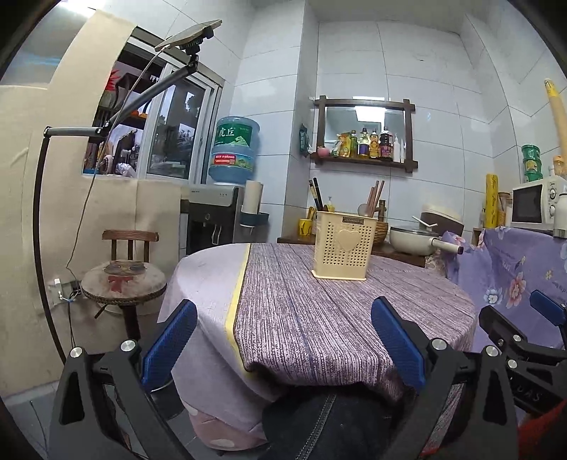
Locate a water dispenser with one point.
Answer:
(213, 216)

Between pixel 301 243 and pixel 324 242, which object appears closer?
pixel 324 242

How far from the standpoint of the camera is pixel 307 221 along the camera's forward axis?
1.42 meters

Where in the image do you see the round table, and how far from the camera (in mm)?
(319, 311), 321 mm

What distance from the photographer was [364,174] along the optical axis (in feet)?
4.63

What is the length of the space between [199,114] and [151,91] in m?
1.02

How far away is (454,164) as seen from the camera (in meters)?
1.13

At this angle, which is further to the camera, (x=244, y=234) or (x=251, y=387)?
(x=244, y=234)

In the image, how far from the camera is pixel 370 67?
126.9 cm

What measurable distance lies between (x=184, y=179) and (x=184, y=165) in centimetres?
9.5

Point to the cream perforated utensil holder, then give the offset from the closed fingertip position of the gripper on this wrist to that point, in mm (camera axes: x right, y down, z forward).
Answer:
(344,246), offset (138, -14, 356)

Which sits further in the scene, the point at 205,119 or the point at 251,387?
the point at 205,119

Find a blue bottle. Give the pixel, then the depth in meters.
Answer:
[234, 149], 1.076 meters

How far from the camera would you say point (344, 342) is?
0.24 m

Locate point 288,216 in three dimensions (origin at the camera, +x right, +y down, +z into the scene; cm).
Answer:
(2.7, -12.6, 130.4)

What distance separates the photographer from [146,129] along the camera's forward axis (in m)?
0.83

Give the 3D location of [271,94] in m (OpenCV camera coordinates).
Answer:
(-0.085, -0.943, 1.208)

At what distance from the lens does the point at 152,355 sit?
0.206ft

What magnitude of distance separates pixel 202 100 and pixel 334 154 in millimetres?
962

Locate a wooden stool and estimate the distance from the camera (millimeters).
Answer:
[124, 280], 537 millimeters

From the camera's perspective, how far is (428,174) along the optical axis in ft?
4.02

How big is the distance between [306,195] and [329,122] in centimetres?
60.0
